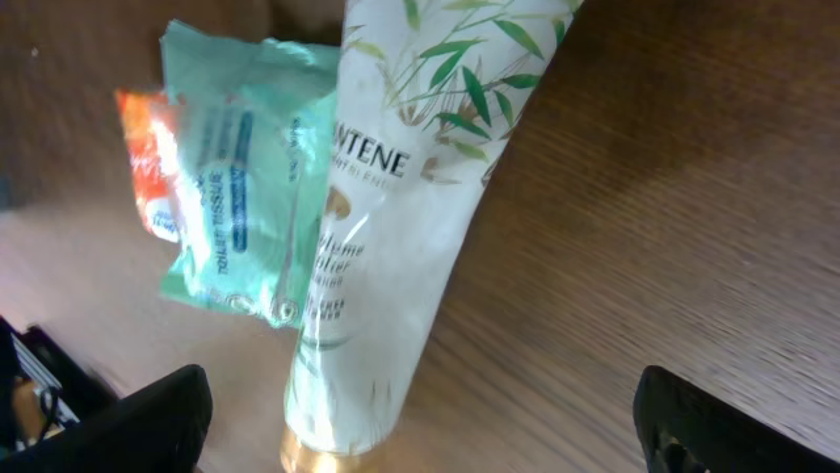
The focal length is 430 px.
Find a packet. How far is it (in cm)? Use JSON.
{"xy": [252, 91], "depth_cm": 14.3}
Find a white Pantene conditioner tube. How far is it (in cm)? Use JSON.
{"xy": [444, 59], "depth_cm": 9.7}
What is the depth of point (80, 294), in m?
0.379
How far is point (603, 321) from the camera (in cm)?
14.0
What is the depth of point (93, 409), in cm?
43.4
